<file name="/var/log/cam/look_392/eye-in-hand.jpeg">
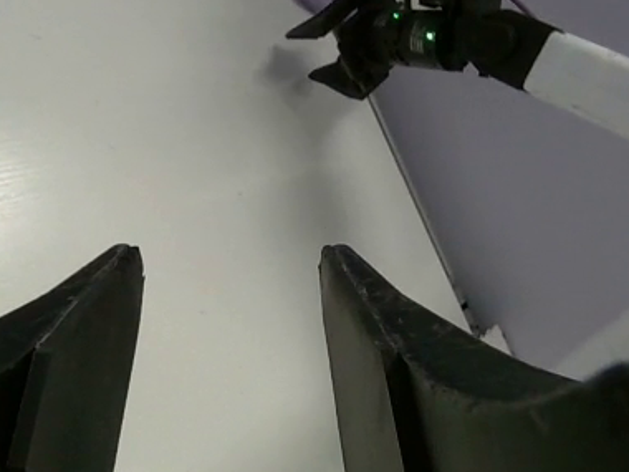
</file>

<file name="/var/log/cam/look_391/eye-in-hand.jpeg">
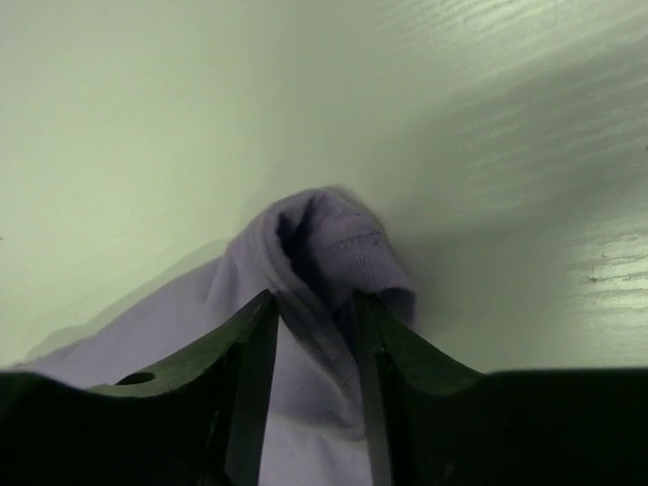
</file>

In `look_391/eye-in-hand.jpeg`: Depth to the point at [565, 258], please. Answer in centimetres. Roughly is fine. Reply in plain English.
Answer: I'd estimate 12 centimeters.
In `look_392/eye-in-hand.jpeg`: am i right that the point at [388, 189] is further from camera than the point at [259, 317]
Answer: yep
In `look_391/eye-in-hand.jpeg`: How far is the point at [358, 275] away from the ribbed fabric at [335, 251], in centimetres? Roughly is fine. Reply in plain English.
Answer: My estimate is 1 centimeter.
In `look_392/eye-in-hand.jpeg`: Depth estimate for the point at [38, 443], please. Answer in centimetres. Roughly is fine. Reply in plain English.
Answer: Estimated at 8 centimeters.
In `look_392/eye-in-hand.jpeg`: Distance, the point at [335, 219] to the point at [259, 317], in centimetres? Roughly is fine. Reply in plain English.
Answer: Best guess: 18 centimeters.
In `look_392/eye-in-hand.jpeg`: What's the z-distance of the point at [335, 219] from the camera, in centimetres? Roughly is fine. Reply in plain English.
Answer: Depth: 72 centimeters.
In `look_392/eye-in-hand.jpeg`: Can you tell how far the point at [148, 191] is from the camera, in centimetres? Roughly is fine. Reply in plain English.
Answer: 53 centimeters.
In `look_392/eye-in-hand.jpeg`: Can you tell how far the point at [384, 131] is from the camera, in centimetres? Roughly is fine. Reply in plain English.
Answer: 89 centimeters or so.
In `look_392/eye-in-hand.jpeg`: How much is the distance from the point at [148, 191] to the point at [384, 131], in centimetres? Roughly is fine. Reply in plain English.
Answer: About 44 centimeters, straight-line.
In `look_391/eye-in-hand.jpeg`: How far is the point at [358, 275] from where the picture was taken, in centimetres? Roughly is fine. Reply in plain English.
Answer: The depth is 14 centimeters.
